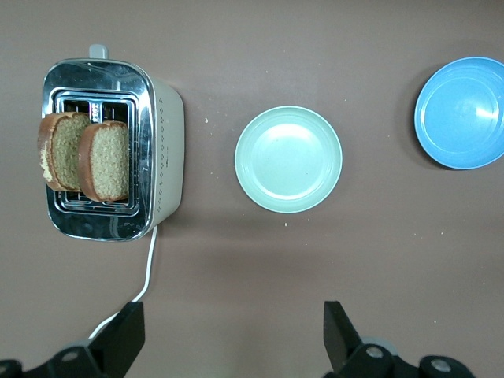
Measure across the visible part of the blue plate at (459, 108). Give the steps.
Actual size ~ 19.6 cm
Endpoints: (459, 60), (459, 168)
Size in the image = 168 - 60 = 108 px
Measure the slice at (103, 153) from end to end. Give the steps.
Actual size ~ 10.0 cm
Endpoints: (103, 123), (103, 201)
Size in the image = 201 - 123 = 78 px
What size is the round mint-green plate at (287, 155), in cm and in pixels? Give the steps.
Actual size ~ 19.9 cm
Endpoints: (288, 105), (288, 213)
Size in the image = 213 - 105 = 108 px
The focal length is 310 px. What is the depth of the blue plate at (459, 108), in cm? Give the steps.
Distance from the camera = focal length * actual size / size in the image = 310 * 19.6 / 108 = 56.3 cm
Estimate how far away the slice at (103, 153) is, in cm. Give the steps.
Distance from the camera = focal length * actual size / size in the image = 310 * 10.0 / 78 = 39.7 cm
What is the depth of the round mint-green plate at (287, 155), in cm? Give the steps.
Distance from the camera = focal length * actual size / size in the image = 310 * 19.9 / 108 = 57.1 cm
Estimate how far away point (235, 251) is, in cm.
61.9
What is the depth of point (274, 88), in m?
0.570
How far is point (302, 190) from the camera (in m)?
0.589
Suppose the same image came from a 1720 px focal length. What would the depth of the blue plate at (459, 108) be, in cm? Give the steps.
Distance from the camera = focal length * actual size / size in the image = 1720 * 19.6 / 108 = 312.1 cm
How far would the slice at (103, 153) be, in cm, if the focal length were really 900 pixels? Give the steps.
Distance from the camera = focal length * actual size / size in the image = 900 * 10.0 / 78 = 115.4 cm
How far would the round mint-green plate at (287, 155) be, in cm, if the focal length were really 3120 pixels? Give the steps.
Distance from the camera = focal length * actual size / size in the image = 3120 * 19.9 / 108 = 574.9 cm
